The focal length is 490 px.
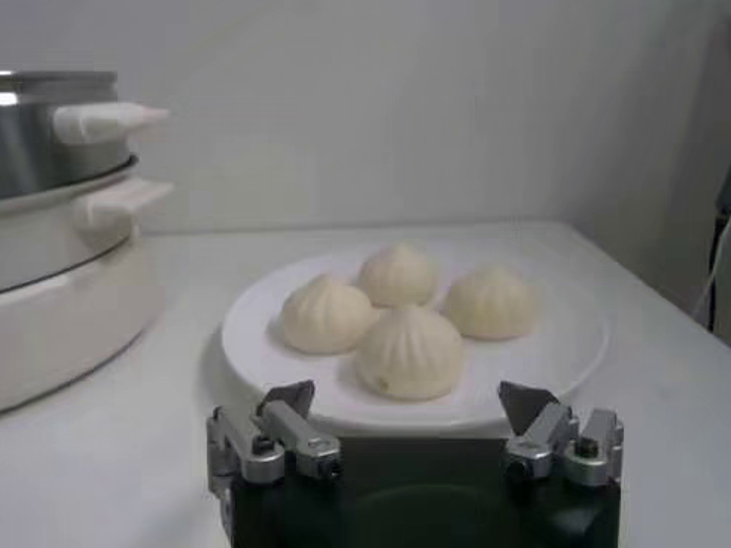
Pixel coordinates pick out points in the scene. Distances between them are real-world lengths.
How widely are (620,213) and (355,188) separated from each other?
1.289ft

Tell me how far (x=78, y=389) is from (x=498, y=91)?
0.57m

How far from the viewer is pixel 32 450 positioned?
317 millimetres

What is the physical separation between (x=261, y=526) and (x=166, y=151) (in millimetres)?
645

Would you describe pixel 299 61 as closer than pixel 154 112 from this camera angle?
No

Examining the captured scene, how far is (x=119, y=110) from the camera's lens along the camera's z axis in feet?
1.09

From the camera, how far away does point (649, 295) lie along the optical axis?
0.53m

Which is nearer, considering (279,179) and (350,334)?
(350,334)

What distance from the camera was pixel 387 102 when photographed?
64.4 centimetres

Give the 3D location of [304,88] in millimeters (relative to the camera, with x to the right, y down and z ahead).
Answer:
(-79, -241, 638)

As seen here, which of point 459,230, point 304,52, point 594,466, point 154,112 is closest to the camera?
point 594,466

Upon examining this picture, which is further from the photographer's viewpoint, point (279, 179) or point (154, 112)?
point (279, 179)

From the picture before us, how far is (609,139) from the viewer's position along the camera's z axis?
66.0 cm

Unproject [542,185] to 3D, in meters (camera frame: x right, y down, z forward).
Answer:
(0.255, -0.127, 0.689)

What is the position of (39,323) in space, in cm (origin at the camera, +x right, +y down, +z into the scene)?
(-21.9, 3.3, 33.5)

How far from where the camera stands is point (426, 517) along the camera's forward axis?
0.13 metres

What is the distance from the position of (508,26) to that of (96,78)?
48.2cm

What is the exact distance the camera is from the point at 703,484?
0.938 feet

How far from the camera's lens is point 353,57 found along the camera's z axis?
62.1 centimetres

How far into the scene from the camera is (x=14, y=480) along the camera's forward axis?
0.30 meters

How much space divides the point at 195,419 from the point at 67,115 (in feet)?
0.71

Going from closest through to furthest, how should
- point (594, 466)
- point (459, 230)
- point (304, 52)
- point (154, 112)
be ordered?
point (594, 466) < point (154, 112) < point (304, 52) < point (459, 230)

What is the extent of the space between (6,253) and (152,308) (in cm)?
15.7
